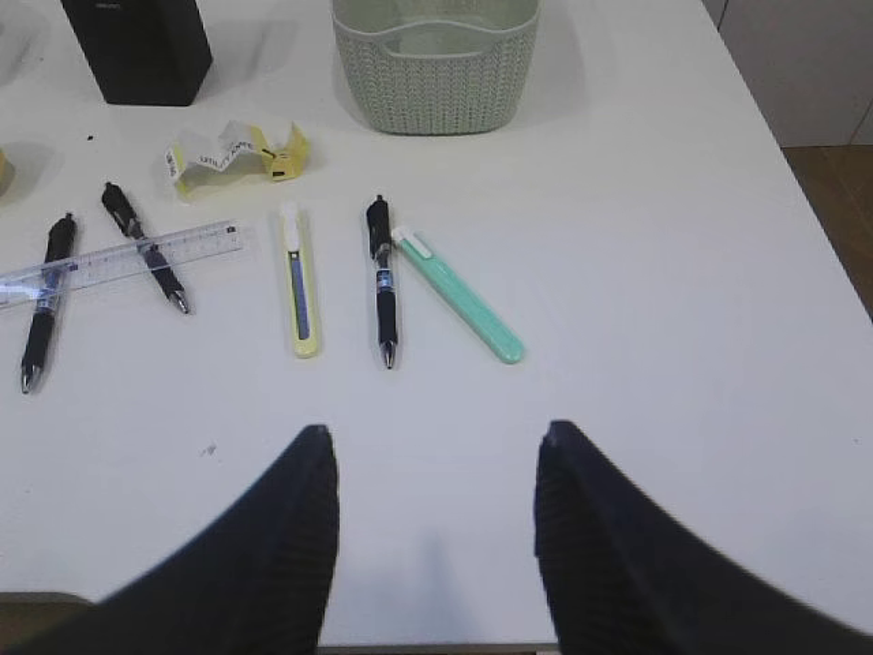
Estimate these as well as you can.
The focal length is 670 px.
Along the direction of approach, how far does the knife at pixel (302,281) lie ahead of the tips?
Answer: 0.297 m
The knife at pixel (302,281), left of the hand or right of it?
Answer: left
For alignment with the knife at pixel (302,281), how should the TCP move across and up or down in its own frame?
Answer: left by 0.078 m, then down by 0.092 m
